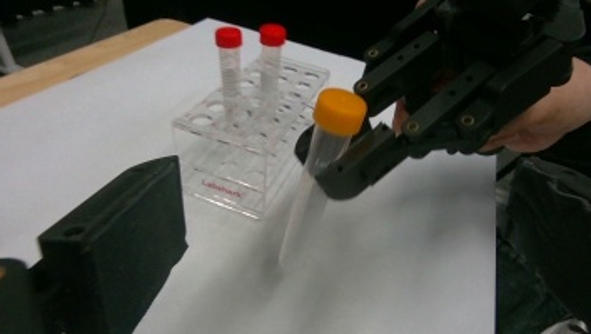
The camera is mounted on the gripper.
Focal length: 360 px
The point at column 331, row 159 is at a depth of one hundred fifty-eight millimetres.
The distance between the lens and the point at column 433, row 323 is two hundred fifty millimetres.
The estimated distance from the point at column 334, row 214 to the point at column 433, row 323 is one hundred fourteen millimetres.
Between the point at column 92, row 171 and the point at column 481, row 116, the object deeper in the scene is the point at column 92, row 171.
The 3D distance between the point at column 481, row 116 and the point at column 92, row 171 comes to three hundred nineteen millimetres.
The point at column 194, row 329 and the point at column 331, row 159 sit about one hundred fifty-two millimetres from each other.
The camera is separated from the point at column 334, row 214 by three hundred nineteen millimetres.
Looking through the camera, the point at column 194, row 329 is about two hundred thirty-three millimetres away.
